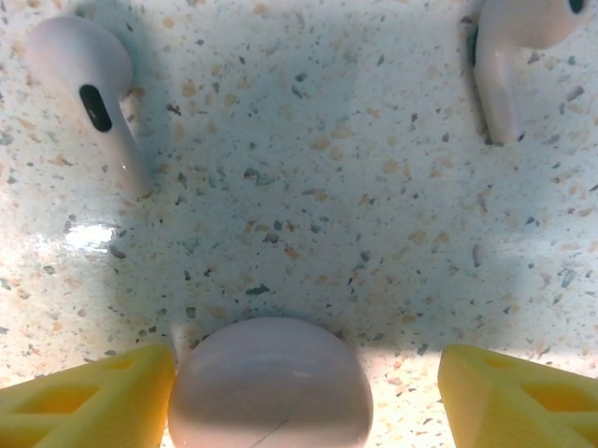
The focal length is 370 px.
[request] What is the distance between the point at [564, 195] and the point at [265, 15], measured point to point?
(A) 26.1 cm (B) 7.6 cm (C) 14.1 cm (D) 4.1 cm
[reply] B
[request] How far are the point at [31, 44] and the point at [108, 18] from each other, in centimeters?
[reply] 1.4 cm
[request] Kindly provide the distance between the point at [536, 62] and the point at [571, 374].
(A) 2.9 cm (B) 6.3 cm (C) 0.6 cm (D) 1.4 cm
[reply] B
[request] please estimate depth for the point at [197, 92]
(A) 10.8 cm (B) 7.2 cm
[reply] B
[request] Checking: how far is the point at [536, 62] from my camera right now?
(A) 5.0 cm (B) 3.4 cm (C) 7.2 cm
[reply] C
